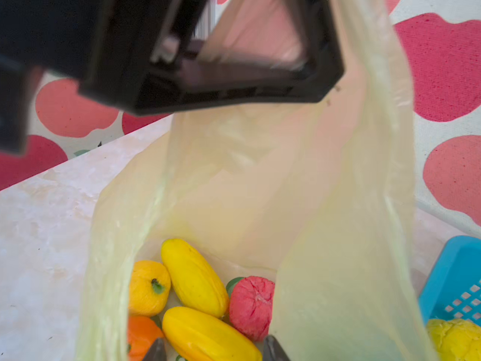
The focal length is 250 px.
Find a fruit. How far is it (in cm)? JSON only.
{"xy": [192, 280], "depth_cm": 31.3}
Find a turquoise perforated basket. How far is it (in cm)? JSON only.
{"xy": [456, 253], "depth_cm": 27.6}
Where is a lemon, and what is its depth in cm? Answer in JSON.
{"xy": [463, 357], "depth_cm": 24.7}
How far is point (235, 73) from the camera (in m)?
0.084
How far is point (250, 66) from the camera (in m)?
0.088
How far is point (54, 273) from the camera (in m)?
0.368
